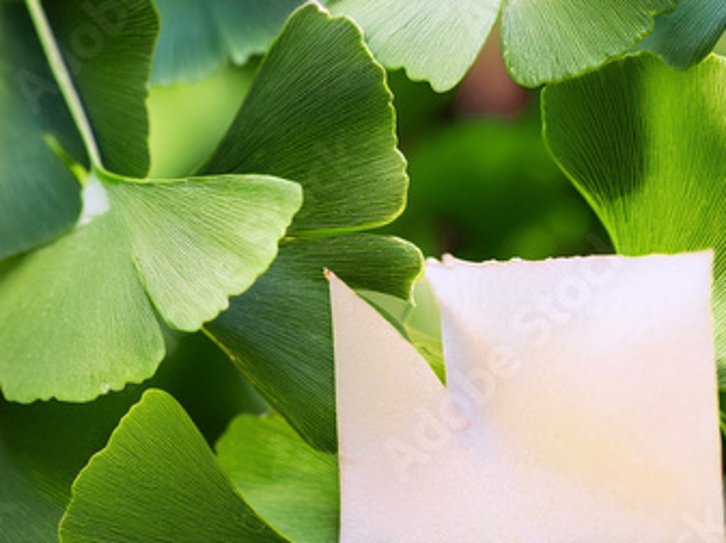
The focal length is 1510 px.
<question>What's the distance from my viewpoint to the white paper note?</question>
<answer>22.4 cm</answer>
